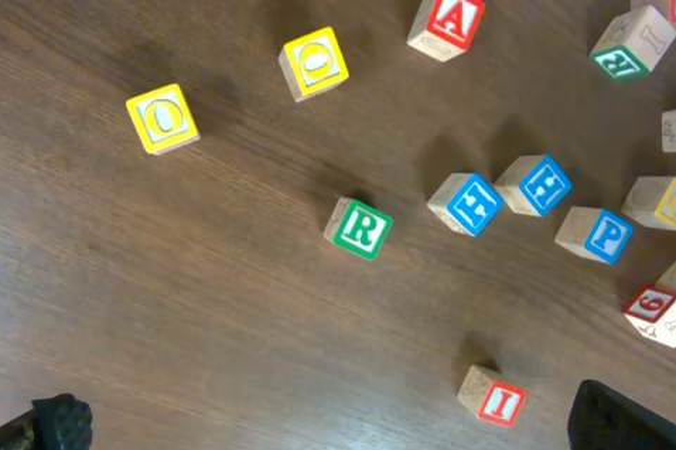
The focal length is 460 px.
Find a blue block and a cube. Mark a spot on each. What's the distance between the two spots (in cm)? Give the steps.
Blue block: at (477, 203), depth ~ 29.7 cm
Cube: at (310, 58), depth ~ 26.2 cm
Gap across the image ~ 13.3 cm
Depth gap = 29.7 - 26.2 = 3.5 cm
Distance = sqrt(gap across the image**2 + depth gap**2) = sqrt(13.3**2 + 3.5**2) = 13.8 cm
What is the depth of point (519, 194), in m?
0.30
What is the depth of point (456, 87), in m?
0.31
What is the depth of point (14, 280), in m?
0.28
